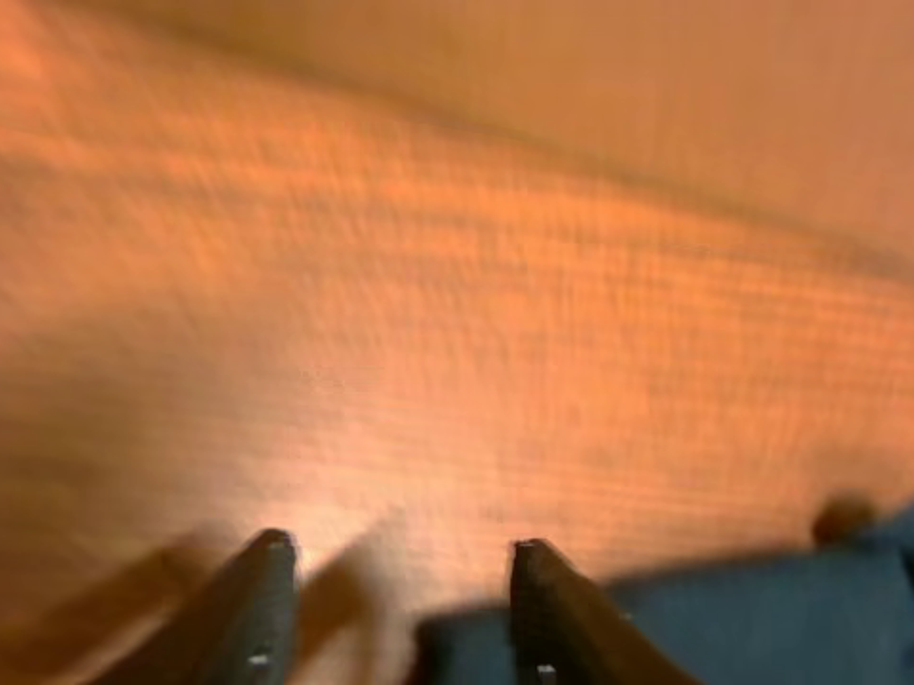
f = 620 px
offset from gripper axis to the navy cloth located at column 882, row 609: 5.4 inches right, 2.9 inches down
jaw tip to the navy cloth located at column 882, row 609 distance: 6.4 inches
